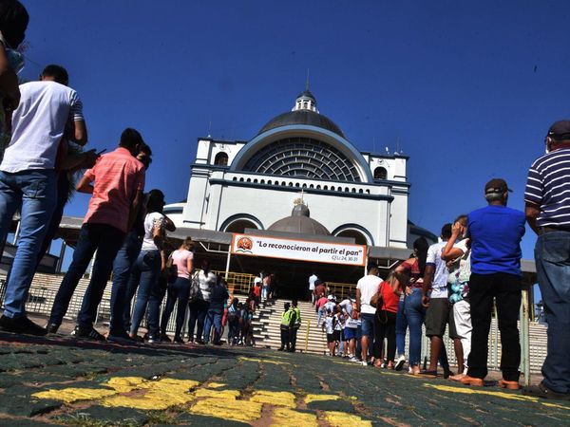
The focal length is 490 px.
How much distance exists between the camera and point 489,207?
436 centimetres

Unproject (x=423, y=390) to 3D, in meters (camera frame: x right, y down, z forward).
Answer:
(0.88, 1.13, 3.16)

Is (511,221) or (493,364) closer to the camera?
(511,221)

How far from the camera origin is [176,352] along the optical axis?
14.4 ft

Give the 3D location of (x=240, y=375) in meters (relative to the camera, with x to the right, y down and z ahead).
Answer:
(-0.26, 0.94, 2.86)

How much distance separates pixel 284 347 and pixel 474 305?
29.8ft

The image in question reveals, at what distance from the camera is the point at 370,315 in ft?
23.9

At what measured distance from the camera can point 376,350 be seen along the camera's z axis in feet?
23.4

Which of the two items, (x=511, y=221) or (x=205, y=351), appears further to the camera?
(x=205, y=351)

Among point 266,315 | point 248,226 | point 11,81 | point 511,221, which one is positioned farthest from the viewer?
point 248,226

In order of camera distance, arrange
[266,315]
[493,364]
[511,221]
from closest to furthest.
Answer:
[511,221] → [493,364] → [266,315]

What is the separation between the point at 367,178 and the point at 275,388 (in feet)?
113

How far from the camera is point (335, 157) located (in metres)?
37.3

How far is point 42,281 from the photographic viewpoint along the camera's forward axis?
69.5 ft

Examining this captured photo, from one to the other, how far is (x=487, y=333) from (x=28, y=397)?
3686mm

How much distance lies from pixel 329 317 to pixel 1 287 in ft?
25.4

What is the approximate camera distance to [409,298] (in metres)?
5.89

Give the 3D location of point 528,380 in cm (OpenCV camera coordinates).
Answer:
(263, 180, 534)

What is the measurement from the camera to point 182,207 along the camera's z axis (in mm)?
39656

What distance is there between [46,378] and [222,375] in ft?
3.60

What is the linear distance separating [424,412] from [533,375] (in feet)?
30.3

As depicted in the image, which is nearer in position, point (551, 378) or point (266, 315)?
point (551, 378)

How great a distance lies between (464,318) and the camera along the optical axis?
5.18 metres
